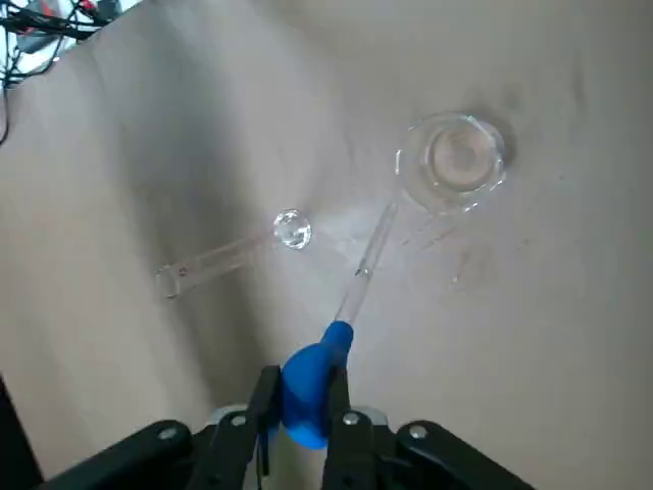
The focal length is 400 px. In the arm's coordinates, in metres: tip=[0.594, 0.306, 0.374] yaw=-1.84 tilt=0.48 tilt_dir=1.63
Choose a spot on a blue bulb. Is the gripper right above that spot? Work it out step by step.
Blue bulb: at (305, 384)
Spot straight below the gripper: (458, 219)
Offset right in the image ≈ 0.007 m, ignoring height (the point only appears left of the landing spot because of the viewpoint)
Offset up in the image ≈ 0.009 m, ignoring height (the point only appears below the landing spot because of the viewpoint)
Image right, in the arm's axes = (cos(yaw), sin(yaw)) = (cos(-1.84), sin(-1.84)) = (-0.266, -0.964)
Image up, in the arm's axes = (-sin(yaw), cos(yaw)) = (0.964, -0.266)
Move = offset right × image right + offset up × image up = 0.007 × (-0.266, -0.964) + 0.009 × (0.964, -0.266) = (0.007, -0.009) m
Target = tip + move = (0.594, 0.306) + (0.007, -0.009) = (0.601, 0.297) m
Length of the move = √(0.007² + (-0.009)²) = 0.011 m
Lined up (within 0.02 m)? 0.011 < 0.02, so yes
